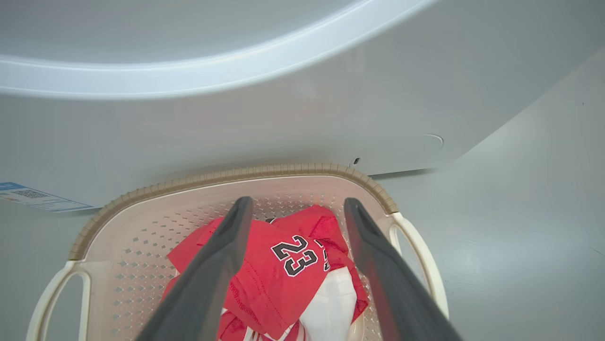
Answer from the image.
What's the depth of point <536, 12> in this frame?
=> 4.9 inches
Please report the distance between the lens and point <195, 15>.
=> 4.8 inches
Nearer to camera: point <319, 14>, or point <58, 186>?
=> point <319, 14>
Find the distance between point <492, 13> and the camera.
=> 4.9 inches
what depth is point <183, 19> at
=> 4.8 inches
what depth is point <79, 213> at
=> 9.7 inches
